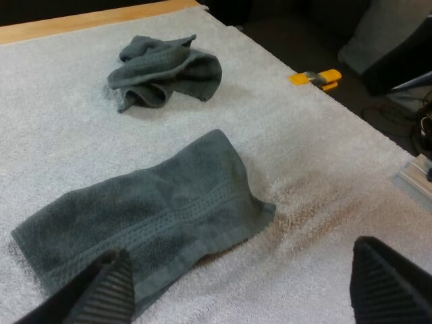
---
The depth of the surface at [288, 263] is 463 millimetres.
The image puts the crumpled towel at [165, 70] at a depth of 598 millimetres.
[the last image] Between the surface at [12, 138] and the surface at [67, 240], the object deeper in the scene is the surface at [12, 138].
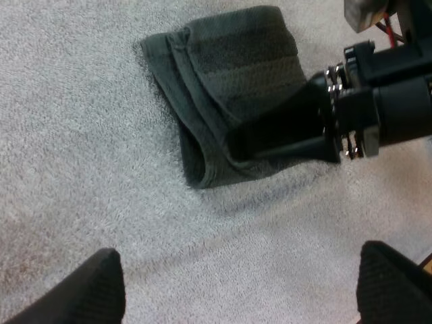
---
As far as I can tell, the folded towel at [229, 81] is 347 millimetres from the camera.
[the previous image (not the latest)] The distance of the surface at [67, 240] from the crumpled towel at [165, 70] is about 289 millimetres.
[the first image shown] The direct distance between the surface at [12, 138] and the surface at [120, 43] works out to 273 millimetres.
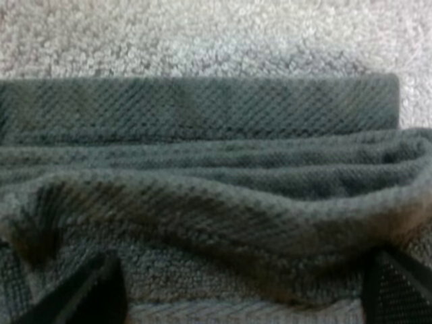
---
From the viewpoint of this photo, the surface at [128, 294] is 107 millimetres away.
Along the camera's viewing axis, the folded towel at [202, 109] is 109 millimetres out.
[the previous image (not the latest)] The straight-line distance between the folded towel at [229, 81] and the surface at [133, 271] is 171 millimetres.
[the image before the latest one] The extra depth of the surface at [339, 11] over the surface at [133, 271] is 188 millimetres.
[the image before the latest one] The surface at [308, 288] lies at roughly 377 millimetres from the camera.
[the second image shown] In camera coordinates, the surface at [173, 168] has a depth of 326 millimetres.
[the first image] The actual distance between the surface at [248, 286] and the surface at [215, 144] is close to 192 millimetres.
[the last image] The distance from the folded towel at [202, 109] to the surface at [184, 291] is 48 millimetres.
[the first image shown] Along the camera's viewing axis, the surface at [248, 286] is 433 millimetres out.
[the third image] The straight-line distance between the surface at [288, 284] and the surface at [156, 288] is 34 millimetres.
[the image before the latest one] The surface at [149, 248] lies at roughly 302 millimetres from the camera.
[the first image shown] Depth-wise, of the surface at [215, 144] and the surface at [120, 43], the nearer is the surface at [215, 144].
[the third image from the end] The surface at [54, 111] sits 544 millimetres from the camera.
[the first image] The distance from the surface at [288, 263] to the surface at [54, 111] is 356 millimetres.
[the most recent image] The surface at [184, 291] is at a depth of 108 millimetres.
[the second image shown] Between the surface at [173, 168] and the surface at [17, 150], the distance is 110 millimetres.
